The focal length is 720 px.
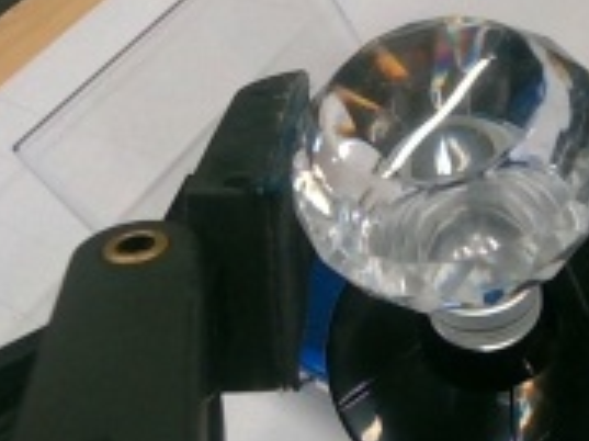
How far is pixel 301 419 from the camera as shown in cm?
24.8

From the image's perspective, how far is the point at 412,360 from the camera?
0.105 meters

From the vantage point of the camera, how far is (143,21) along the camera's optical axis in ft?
1.420

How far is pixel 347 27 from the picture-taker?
30.9 centimetres

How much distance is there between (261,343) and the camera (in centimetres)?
8.6

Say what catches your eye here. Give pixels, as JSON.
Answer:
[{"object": "faceted crystal knob", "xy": [449, 153]}]

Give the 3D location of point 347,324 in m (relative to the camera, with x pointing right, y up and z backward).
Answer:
(0.009, -0.016, -0.112)

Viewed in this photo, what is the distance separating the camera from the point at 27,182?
36.6cm

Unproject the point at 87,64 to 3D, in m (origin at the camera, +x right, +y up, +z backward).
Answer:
(-0.115, 0.089, -0.418)

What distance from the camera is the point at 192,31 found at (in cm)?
26.6

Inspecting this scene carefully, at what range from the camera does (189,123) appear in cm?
27.0
